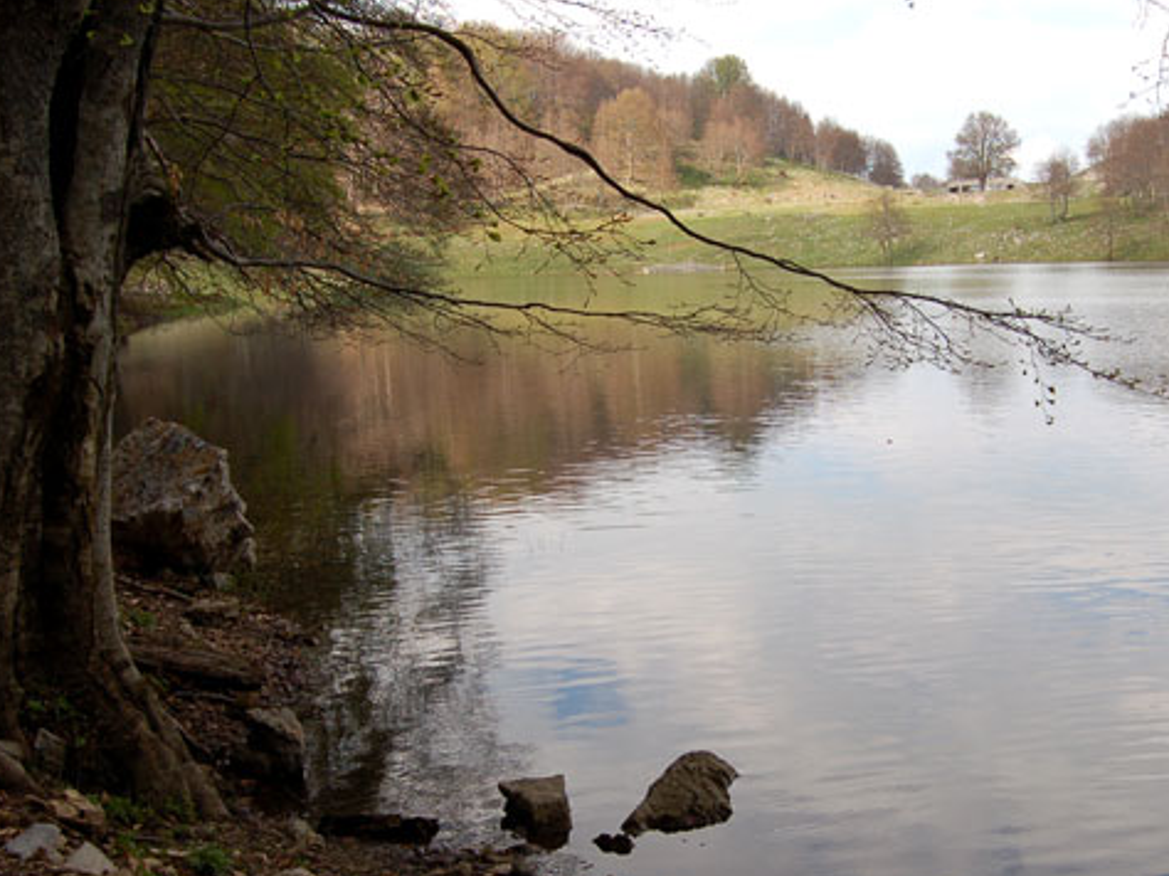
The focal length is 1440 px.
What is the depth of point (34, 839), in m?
5.980
